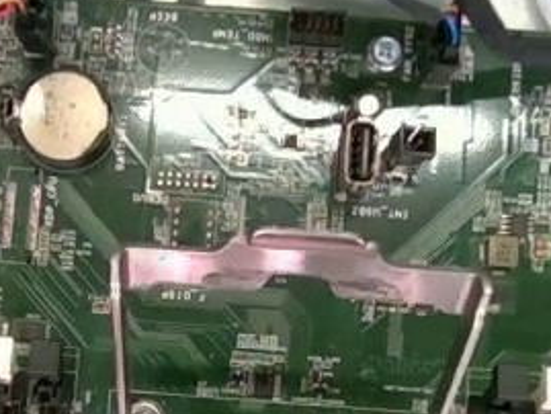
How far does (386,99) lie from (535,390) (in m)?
0.072

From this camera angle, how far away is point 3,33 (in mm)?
189

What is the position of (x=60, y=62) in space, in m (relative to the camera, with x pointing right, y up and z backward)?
(-0.049, 0.033, -0.188)

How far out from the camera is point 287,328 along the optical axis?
18.0 centimetres

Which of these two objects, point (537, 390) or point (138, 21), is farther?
point (138, 21)

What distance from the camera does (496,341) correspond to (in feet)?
0.599

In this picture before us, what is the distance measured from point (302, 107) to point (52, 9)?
61 millimetres

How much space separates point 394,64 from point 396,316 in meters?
0.057

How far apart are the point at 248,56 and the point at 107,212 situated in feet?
0.157

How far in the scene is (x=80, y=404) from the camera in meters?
0.173

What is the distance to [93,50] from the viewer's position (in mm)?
190

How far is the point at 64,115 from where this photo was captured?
0.179 metres

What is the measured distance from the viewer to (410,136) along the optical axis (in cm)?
18.1

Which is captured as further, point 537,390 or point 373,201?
point 373,201

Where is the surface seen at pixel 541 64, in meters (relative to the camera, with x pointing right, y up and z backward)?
(0.057, 0.030, -0.186)

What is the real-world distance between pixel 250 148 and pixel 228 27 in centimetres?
2.9

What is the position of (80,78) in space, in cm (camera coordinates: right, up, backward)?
(-4.3, 2.8, -18.1)

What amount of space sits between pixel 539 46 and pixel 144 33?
0.087 metres

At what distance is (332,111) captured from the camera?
191 mm

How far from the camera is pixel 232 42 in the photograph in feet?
0.631
